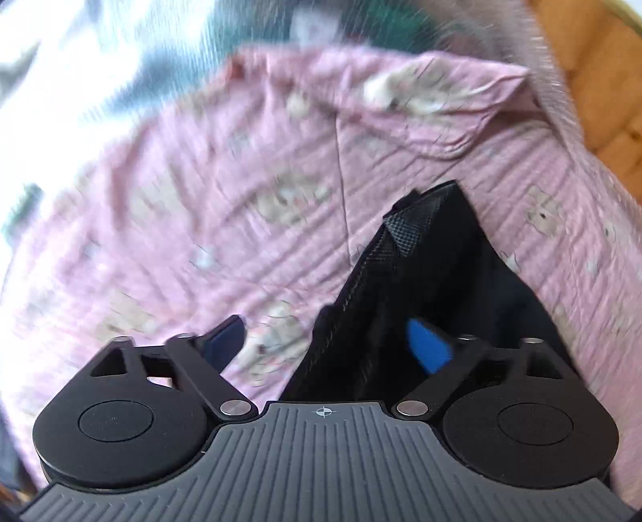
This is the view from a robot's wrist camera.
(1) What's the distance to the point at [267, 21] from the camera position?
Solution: 0.317 m
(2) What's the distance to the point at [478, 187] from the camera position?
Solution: 0.263 m
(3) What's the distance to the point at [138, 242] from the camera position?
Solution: 0.237 m
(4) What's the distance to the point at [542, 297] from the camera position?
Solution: 0.229 m
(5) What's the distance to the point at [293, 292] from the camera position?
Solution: 0.229 m
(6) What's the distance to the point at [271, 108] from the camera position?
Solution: 0.287 m
